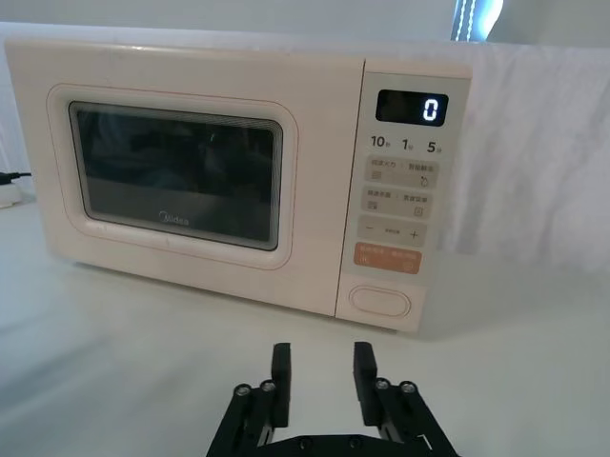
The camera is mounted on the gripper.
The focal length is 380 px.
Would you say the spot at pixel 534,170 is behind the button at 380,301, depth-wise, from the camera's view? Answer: yes
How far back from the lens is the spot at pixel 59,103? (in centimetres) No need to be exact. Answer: approximately 36 cm
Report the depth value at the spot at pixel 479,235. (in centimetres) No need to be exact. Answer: approximately 64 cm
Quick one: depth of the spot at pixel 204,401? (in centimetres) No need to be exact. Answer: approximately 29 cm
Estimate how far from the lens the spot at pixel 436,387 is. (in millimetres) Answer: approximately 319 mm
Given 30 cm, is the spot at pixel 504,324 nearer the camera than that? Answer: no
